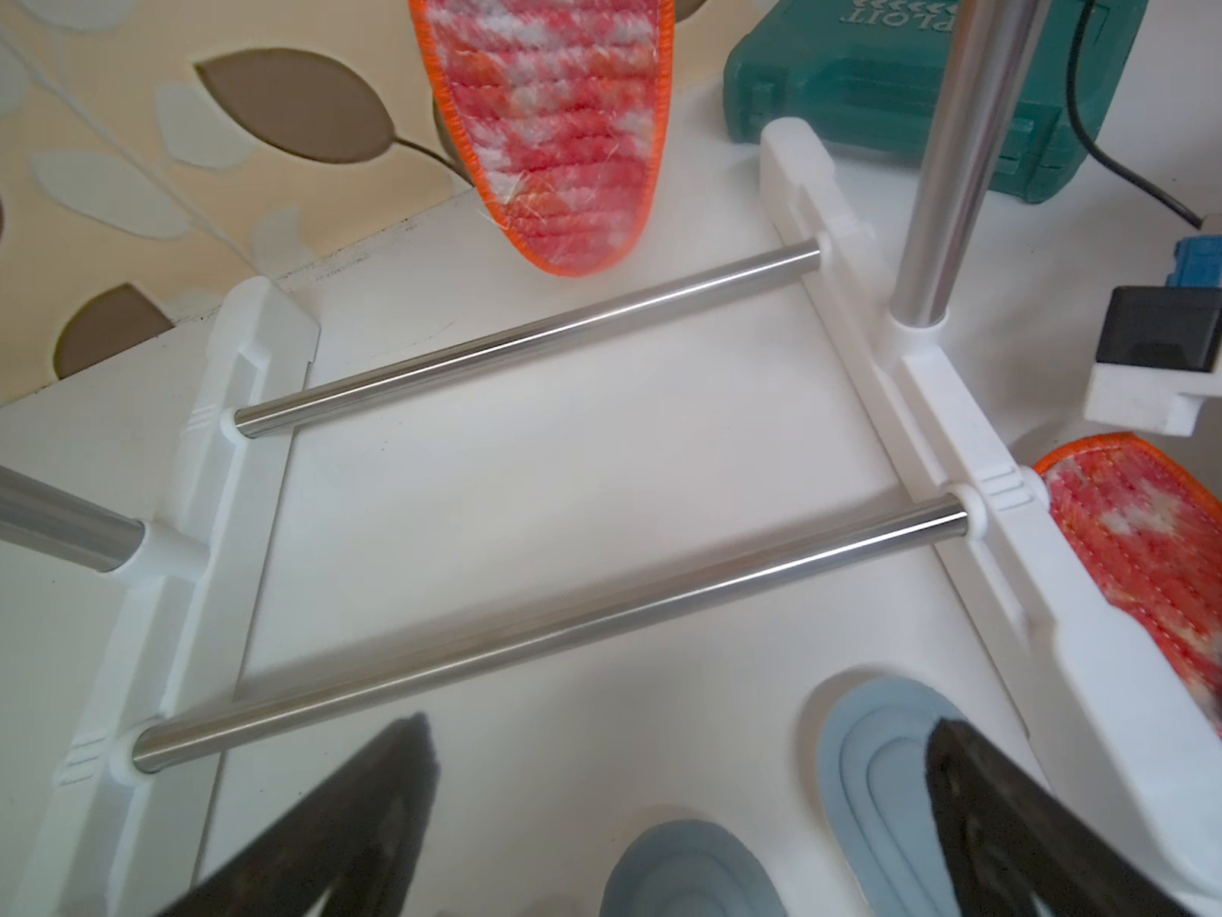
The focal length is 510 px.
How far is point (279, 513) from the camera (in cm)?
29.5
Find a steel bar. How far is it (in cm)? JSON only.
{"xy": [180, 740], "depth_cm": 20.5}
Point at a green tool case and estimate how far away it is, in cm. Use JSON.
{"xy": [842, 65], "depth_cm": 34.8}
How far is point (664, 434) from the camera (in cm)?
28.0
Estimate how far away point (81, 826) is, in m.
0.188
